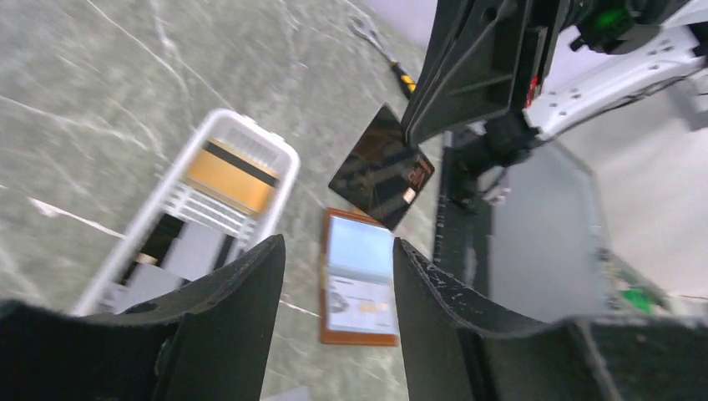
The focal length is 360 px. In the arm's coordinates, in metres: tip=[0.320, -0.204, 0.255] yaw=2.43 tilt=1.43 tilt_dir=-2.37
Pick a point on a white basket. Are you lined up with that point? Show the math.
White basket: at (175, 200)
Spot straight below the gripper: (210, 332)
Gap right in the image ≈ -0.059 m
Gap up in the image ≈ 0.118 m
Image right, in the arm's axes = (cos(yaw), sin(yaw)) = (cos(2.43), sin(2.43)) = (-0.757, 0.653)
Image up, in the arm's axes = (-sin(yaw), cos(yaw)) = (-0.653, -0.757)
Move = gap right * image right + gap up * image up = -0.059 * (-0.757, 0.653) + 0.118 * (-0.653, -0.757) = (-0.032, -0.128) m
Target = tip + move = (0.320, -0.204) + (-0.032, -0.128) = (0.288, -0.332) m
Length of the move = sqrt((-0.032)^2 + (-0.128)^2) = 0.132 m
Lined up (within 0.02 m)? 0.132 >= 0.02, so no
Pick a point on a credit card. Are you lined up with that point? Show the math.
Credit card: at (384, 173)
Spot straight below the gripper: (210, 332)
Gap right in the image ≈ 0.040 m
Gap up in the image ≈ 0.061 m
Image right, in the arm's axes = (cos(yaw), sin(yaw)) = (cos(2.43), sin(2.43)) = (-0.757, 0.653)
Image up, in the arm's axes = (-sin(yaw), cos(yaw)) = (-0.653, -0.757)
Move = gap right * image right + gap up * image up = 0.040 * (-0.757, 0.653) + 0.061 * (-0.653, -0.757) = (-0.070, -0.020) m
Target = tip + move = (0.320, -0.204) + (-0.070, -0.020) = (0.250, -0.224) m
Length of the move = sqrt((-0.070)^2 + (-0.020)^2) = 0.073 m
Lined up (within 0.02 m)? 0.073 >= 0.02, so no
